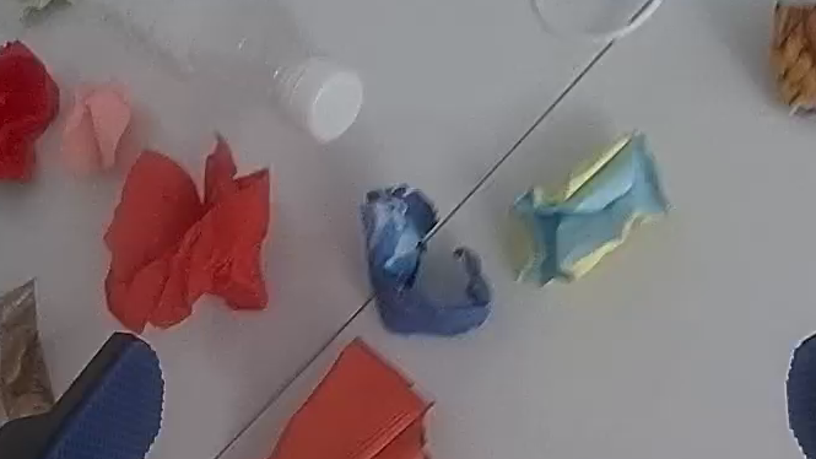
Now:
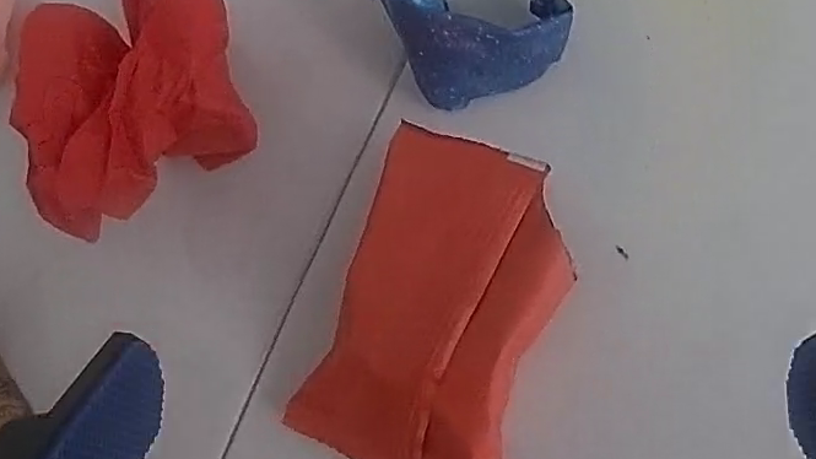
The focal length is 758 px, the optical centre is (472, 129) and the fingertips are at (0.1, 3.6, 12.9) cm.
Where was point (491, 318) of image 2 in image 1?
out of view
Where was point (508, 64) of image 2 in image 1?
[437, 324]
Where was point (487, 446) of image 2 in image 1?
out of view
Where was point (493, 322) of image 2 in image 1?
out of view
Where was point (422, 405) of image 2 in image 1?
out of view
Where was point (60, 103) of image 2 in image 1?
[141, 240]
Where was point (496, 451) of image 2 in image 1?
out of view
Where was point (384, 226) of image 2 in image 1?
[320, 401]
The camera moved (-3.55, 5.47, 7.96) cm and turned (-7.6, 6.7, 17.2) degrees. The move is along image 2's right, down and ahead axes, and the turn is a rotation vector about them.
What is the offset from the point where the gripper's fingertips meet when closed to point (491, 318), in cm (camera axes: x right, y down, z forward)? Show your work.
Match in image 1: out of view, so can't triangulate
Depth ≈ 15.8 cm
Right of the camera = (x - centre x) × depth / focal length = (491 - 472) × 15.8 / 758 = 0.4 cm
Down from the camera = (y - centre y) × depth / focal length = (318 - 129) × 15.8 / 758 = 3.9 cm
From the fingertips = (right, down, depth) - fingertips = (0.4, 3.9, 15.8) - (0.1, 3.6, 12.9) = (0.3, 0.3, 2.9) cm
If I closed now, would that point be between the fingertips? no
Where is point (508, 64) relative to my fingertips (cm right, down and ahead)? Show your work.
Match in image 1: (437, 324)
Lens distortion: small
Without the rotation = (437, 324) rotated by (7.6, -6.7, -17.2) degrees = (394, 237)
Shift in y = 237 - 64 = 173 px
Pixels from centre = 237 - 129 = 108 px
Depth = (focal length × move down - pixels from centre × move ahead) / shift = (758 × 5.47 - 108 × 7.96) / 173 = (4146.26 - 859.68) / 173 = 3286.58 / 173 = 19.0 cm
Right of the camera = (x - centre x) × depth / focal length = (508 - 472) × 19.0 / 758 = 0.9 cm
Down from the camera = (y - centre y) × depth / focal length = (64 - 129) × 19.0 / 758 = -1.6 cm
From the fingertips = (right, down, depth) - fingertips = (0.9, -1.6, 19.0) - (0.1, 3.6, 12.9) = (0.8, -5.2, 6.1) cm
If I closed now, would that point be between the fingertips? no
